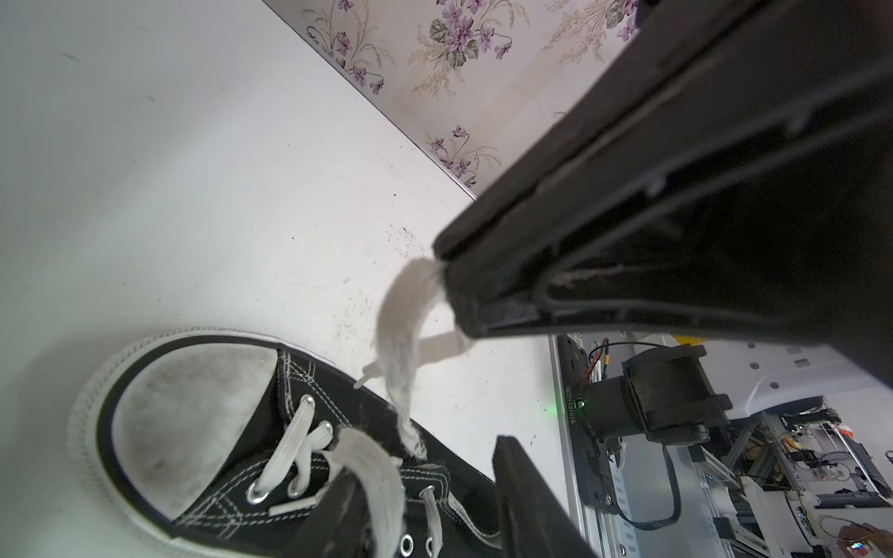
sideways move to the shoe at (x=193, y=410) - left: 98 mm
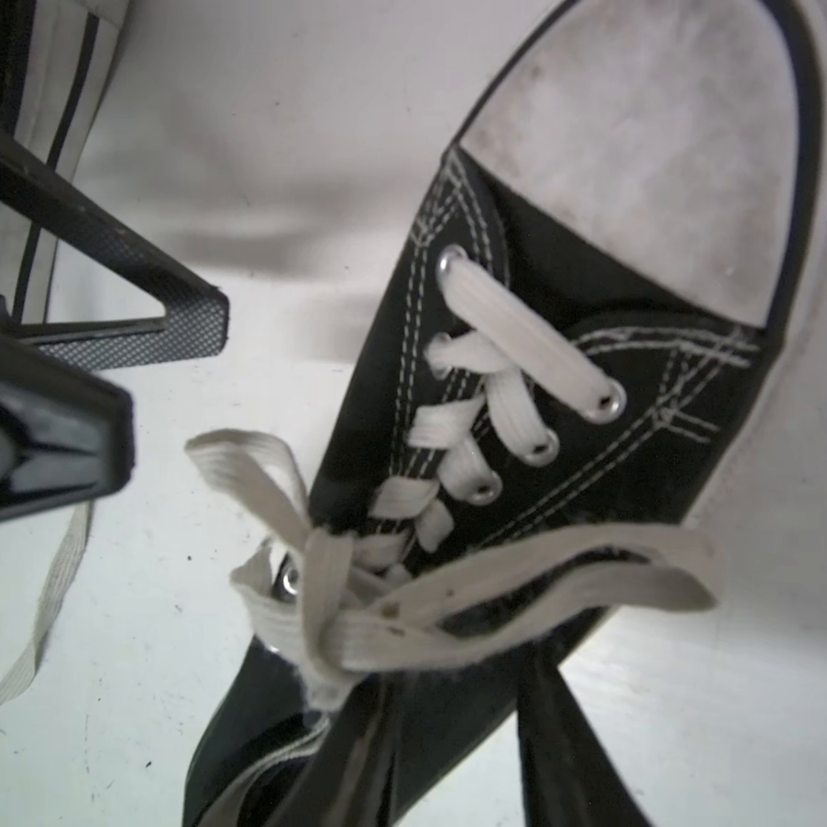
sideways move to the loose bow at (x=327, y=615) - left: 21 mm
